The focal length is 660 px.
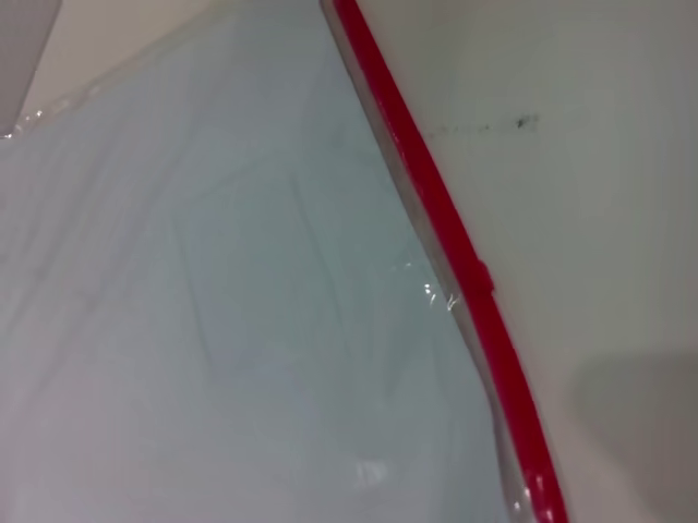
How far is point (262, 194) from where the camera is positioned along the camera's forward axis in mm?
313

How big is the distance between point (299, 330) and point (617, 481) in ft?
0.426

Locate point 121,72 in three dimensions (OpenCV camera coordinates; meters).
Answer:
(-0.128, -0.112, 0.390)

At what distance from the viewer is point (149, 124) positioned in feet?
1.189

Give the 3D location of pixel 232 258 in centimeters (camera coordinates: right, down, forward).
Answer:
(-5.0, -0.3, 30.5)

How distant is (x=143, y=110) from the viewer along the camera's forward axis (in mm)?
369

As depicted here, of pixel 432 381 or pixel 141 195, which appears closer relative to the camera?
pixel 432 381

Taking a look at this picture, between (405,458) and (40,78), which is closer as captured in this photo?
(405,458)

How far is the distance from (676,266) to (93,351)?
25.2 centimetres

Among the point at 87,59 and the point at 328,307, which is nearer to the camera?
the point at 328,307

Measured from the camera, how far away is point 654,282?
227 millimetres

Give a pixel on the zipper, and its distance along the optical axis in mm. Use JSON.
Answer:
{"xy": [458, 251], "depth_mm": 260}

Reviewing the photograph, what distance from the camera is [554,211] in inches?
9.92

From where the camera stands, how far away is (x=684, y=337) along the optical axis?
217 mm

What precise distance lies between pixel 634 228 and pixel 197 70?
241 mm

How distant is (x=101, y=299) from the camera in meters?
0.328

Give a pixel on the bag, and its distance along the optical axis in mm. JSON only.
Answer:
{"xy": [219, 306], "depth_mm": 298}

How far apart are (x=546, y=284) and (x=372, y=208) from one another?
81 mm

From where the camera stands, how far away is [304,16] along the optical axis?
34.7cm

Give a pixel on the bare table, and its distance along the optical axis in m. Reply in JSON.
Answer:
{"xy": [589, 218], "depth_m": 0.245}
